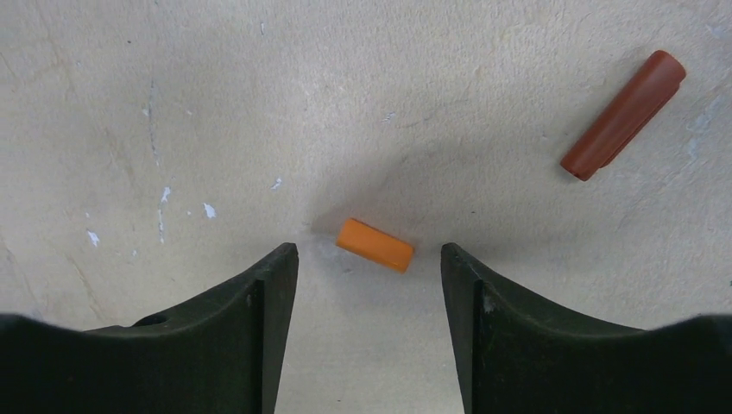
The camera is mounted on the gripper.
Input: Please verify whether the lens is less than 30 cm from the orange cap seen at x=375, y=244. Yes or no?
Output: Yes.
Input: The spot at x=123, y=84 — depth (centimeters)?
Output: 15.1 cm.
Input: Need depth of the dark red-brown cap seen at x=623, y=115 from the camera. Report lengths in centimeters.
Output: 11.6 cm.
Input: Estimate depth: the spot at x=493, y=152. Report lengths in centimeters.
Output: 13.5 cm.
